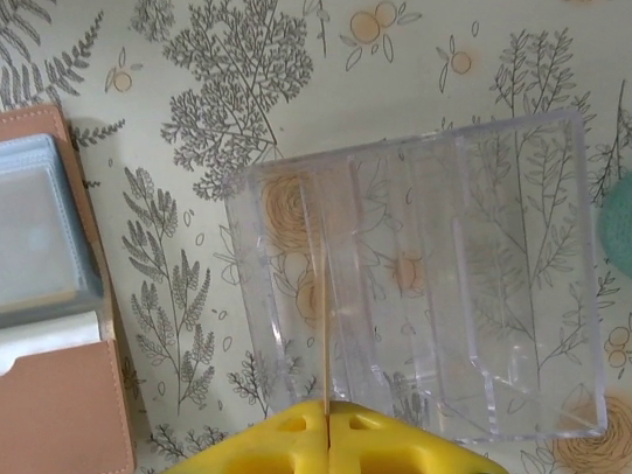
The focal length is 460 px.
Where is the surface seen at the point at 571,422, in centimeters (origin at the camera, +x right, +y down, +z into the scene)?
(11.9, 8.6, 20.7)

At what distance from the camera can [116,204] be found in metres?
0.196

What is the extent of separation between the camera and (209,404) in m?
0.206

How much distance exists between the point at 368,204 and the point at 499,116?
0.066 m

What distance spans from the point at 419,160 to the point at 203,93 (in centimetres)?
9.5

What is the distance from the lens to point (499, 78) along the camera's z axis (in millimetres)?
190

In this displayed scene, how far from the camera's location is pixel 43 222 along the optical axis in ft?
0.599

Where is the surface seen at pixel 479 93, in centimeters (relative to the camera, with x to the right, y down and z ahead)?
(6.9, -6.0, 19.1)

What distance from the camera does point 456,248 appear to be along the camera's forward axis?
0.648ft

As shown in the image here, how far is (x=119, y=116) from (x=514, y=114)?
0.544ft

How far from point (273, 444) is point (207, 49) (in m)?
0.165

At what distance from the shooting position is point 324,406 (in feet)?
0.281

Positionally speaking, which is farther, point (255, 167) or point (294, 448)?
point (255, 167)

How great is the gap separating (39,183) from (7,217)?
0.019 meters

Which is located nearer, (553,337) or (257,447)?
(257,447)

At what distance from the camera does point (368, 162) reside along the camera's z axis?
0.636ft

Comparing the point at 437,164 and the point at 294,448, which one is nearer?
the point at 294,448

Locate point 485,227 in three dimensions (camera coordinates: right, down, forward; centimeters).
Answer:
(7.3, -0.4, 19.7)

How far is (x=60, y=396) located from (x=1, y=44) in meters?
0.147

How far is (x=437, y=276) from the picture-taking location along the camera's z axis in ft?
0.653

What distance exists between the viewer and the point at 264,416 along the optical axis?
0.677 ft
